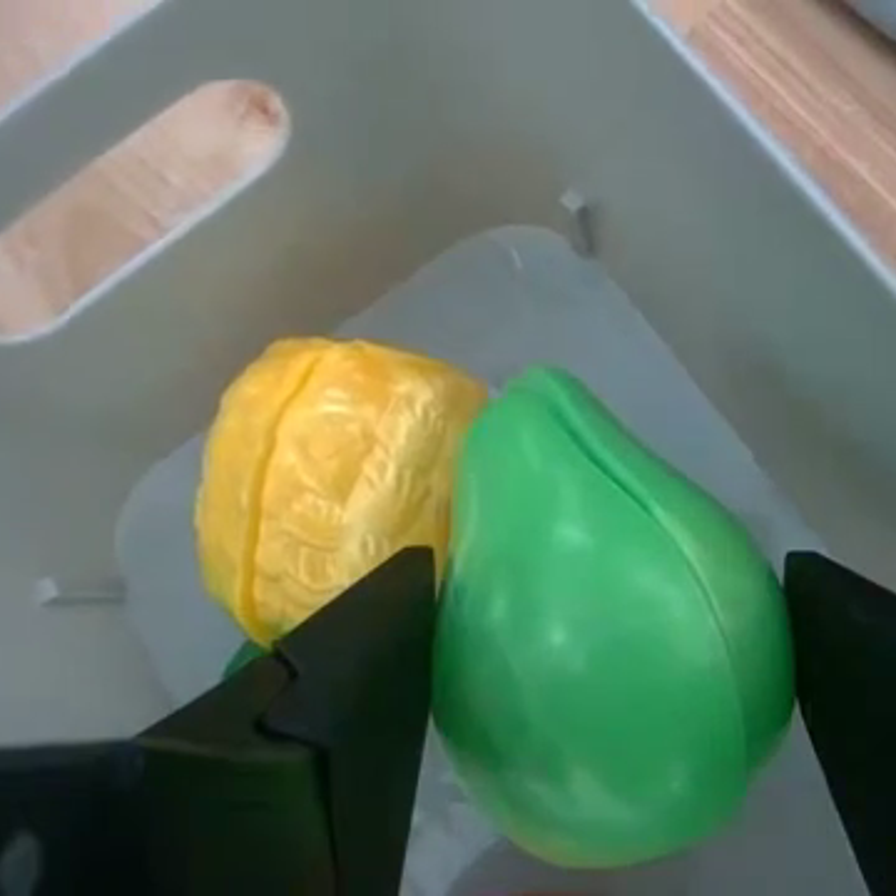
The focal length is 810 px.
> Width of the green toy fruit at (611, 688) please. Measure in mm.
46
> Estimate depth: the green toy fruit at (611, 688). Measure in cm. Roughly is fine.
9
